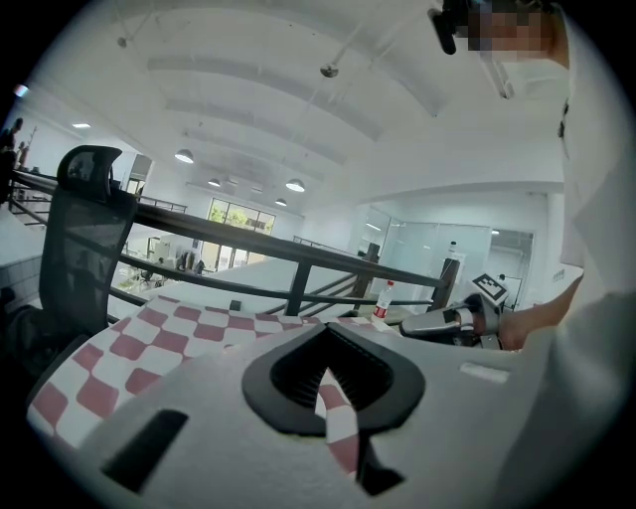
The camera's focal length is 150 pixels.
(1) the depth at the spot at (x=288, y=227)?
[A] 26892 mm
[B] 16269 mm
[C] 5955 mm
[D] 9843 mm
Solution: C
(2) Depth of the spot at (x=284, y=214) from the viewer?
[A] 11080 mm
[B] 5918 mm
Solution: B
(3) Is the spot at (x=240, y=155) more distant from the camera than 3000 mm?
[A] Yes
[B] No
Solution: A
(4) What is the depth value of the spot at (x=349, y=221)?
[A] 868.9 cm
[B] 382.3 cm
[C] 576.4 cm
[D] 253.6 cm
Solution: B
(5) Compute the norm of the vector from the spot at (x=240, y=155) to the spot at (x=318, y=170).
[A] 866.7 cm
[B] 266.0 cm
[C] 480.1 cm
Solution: B
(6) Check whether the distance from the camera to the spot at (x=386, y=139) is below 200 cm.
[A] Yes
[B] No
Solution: B
